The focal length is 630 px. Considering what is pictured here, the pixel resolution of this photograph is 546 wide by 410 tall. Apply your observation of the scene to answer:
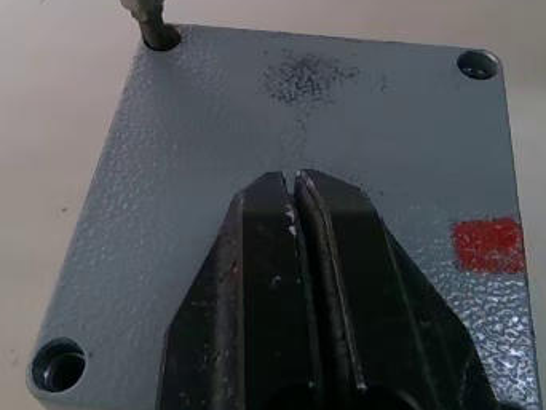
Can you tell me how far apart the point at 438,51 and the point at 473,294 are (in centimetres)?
5.0

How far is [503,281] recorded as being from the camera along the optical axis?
3.89 inches

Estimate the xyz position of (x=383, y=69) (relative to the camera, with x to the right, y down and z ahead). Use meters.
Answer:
(0.021, -0.026, 0.121)

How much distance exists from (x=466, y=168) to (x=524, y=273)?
20mm

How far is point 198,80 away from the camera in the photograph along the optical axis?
0.388 ft

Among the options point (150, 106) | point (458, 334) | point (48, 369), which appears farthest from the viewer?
point (150, 106)

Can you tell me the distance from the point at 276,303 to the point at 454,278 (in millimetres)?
40

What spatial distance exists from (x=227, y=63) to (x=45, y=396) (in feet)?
0.219

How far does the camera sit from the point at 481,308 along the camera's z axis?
0.315 feet

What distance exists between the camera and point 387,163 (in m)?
0.110

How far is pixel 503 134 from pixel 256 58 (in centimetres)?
4.7

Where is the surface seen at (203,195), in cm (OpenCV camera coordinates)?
(-1.2, -0.2, 10.5)

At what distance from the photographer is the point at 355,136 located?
0.112 meters

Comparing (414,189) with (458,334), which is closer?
(458,334)

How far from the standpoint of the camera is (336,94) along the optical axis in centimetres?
11.7

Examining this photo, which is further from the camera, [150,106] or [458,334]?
[150,106]

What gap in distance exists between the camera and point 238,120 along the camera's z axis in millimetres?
114

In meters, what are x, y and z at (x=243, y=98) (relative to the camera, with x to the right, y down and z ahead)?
(-0.006, -0.020, 0.116)

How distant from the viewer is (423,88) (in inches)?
4.65

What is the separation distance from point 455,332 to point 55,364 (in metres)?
0.057

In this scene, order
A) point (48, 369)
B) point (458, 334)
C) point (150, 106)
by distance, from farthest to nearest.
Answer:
point (150, 106), point (48, 369), point (458, 334)

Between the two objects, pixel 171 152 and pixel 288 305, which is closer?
pixel 288 305

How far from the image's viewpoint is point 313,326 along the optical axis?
68 millimetres
